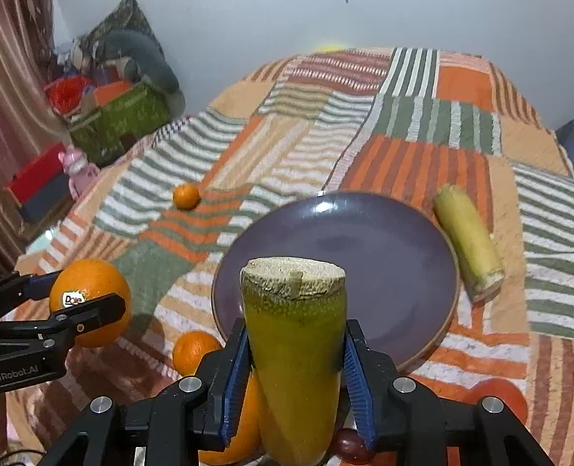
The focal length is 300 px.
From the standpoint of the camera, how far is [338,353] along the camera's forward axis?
0.099 meters

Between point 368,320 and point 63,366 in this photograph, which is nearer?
point 63,366

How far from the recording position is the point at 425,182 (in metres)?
0.304

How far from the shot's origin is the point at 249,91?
1.812 ft

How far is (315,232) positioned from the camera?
282 mm

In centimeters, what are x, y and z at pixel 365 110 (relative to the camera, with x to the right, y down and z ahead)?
(13.2, -21.2, 47.1)

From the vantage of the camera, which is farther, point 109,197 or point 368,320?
point 109,197

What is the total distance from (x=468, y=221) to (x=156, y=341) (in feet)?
0.929

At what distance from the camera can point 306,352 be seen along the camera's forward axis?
0.298 feet

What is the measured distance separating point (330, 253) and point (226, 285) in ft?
0.307

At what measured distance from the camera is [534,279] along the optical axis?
19.3cm

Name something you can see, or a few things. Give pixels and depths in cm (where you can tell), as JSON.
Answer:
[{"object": "red tomato", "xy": [504, 395]}, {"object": "purple plate", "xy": [380, 274], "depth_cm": 23.0}]

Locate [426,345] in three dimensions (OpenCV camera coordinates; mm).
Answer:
(86, 68, 161)

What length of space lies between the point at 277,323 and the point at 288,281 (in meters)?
0.014

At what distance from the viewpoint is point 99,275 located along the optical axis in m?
0.175

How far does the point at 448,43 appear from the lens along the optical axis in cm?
97.3

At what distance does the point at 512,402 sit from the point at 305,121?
1.517 ft

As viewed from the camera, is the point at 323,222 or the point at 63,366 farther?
the point at 323,222
